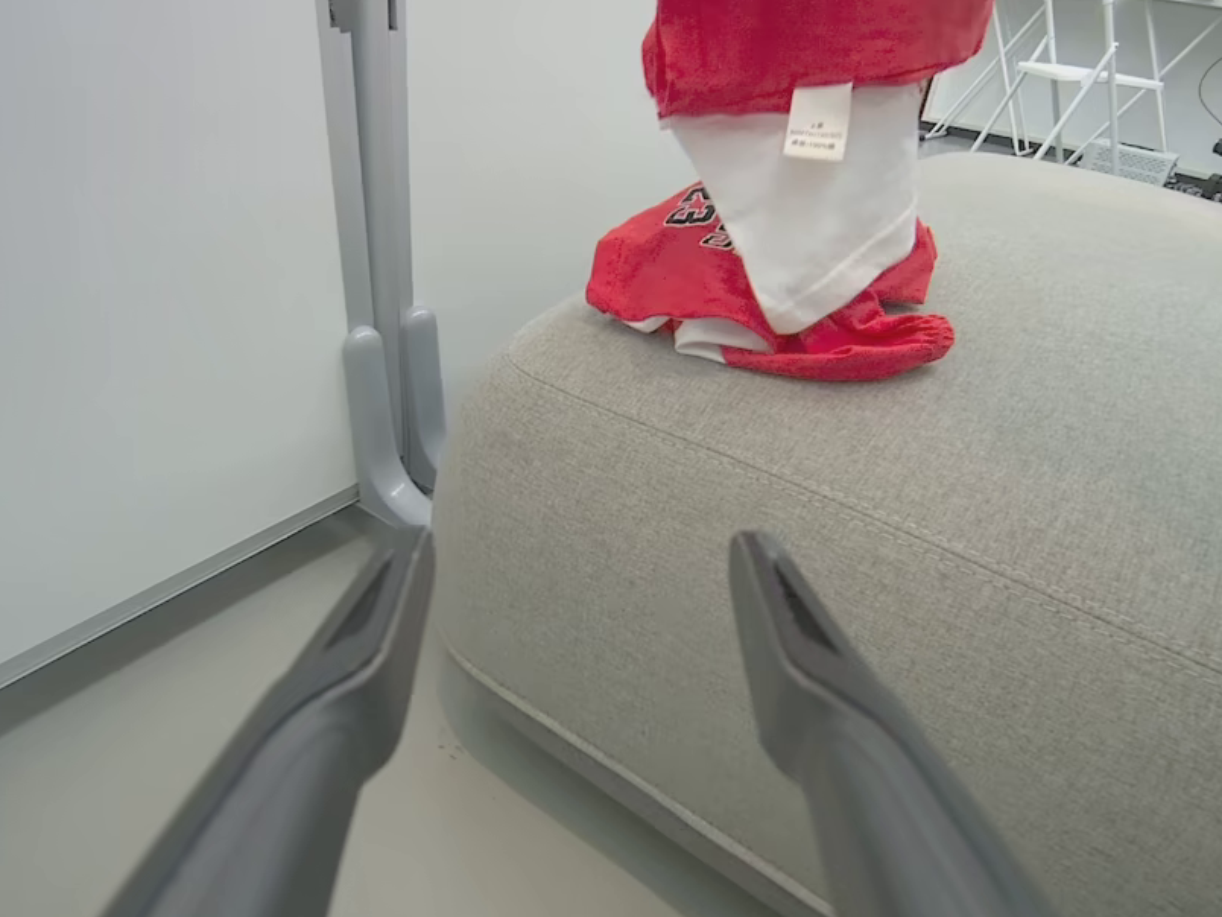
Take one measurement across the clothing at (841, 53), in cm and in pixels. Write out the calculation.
Physical size ≈ 15.0 cm
Edge pixels: (642, 53), (975, 53)
Size in pixels = 975 - 642 = 333 px
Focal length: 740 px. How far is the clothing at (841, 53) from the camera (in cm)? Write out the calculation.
Depth = focal length · physical size / size in pixels = 740 · 15.0 / 333 = 33.3 cm
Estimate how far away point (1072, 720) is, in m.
0.301
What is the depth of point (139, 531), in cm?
60.1
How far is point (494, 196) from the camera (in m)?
0.745
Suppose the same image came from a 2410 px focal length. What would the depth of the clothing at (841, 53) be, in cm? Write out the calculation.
Depth = focal length · physical size / size in pixels = 2410 · 15.0 / 333 = 108.6 cm
